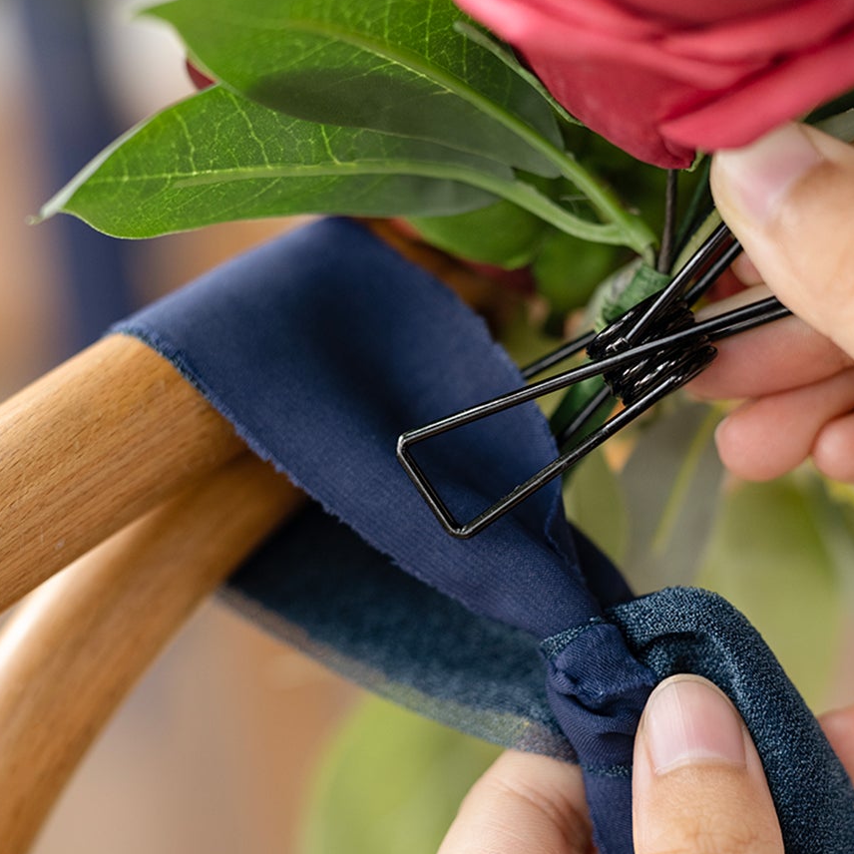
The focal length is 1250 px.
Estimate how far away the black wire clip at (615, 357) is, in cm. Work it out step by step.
Edges: (439, 523), (777, 299)
True size ≈ 8.8 cm
Size in the image = √((777 - 439)² + (523 - 299)²) = 405 px
Depth = focal length × true size / size in the image = 1250 × 8.8 / 405 = 27.2 cm
